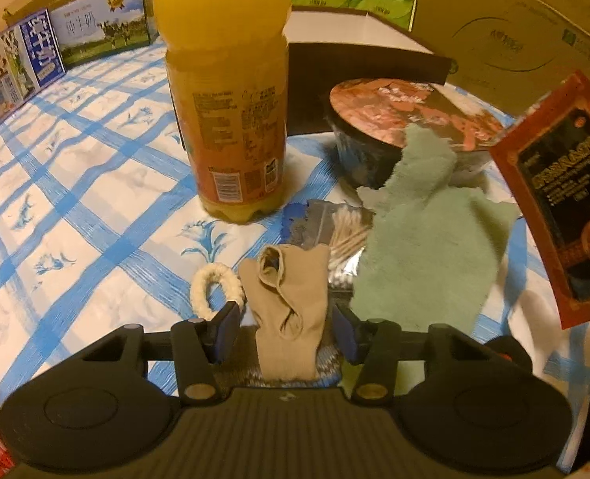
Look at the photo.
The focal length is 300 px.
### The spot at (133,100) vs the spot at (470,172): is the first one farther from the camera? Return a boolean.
true

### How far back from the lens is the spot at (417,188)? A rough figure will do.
0.20 meters

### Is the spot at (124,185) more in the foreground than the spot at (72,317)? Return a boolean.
false

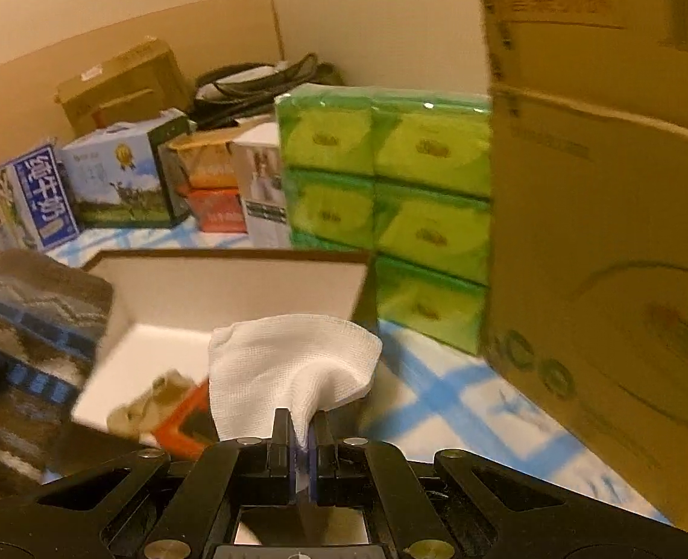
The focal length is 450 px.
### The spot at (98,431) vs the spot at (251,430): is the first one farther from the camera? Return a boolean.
true

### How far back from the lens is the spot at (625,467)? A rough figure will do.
0.29 meters

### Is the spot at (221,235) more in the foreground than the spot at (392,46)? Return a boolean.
true

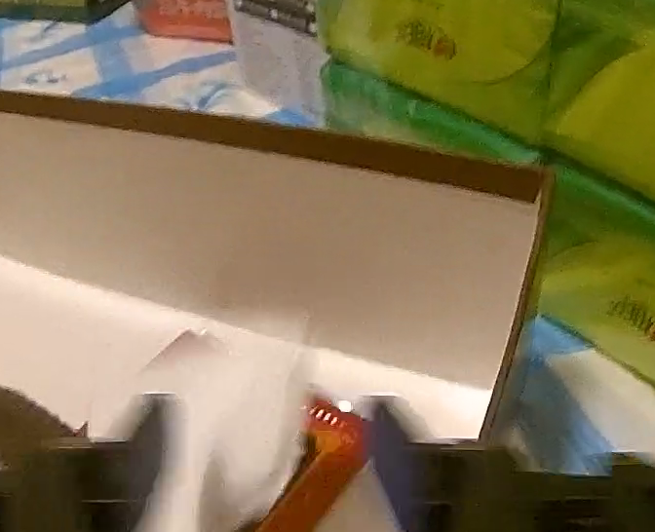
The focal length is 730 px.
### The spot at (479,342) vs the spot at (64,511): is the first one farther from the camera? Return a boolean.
true

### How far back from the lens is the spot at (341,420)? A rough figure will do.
0.29 meters

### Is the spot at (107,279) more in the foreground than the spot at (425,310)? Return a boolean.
false

